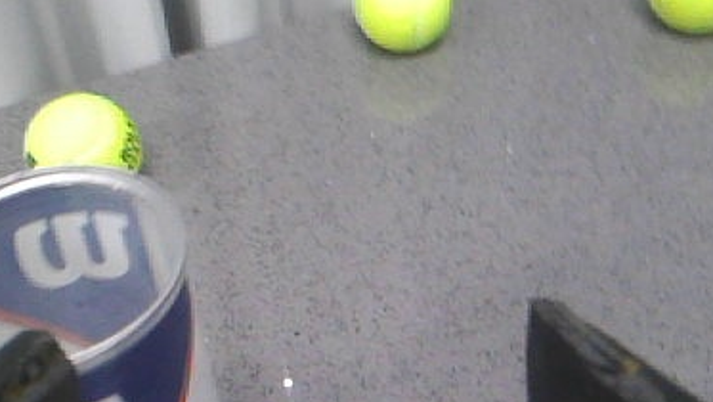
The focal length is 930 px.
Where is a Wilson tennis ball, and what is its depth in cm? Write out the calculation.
Location: (79, 127)
Endpoints: (27, 128), (138, 132)
Size in the image = sqrt((138 - 27)^2 + (132 - 128)^2) = 111 px
True size ≈ 6.3 cm
Distance = focal length * true size / size in the image = 930 * 6.3 / 111 = 52.8 cm
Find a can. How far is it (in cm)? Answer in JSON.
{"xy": [67, 251], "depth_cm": 28.7}
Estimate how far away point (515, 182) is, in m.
0.564
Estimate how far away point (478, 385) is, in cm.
45.7
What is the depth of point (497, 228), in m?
0.535
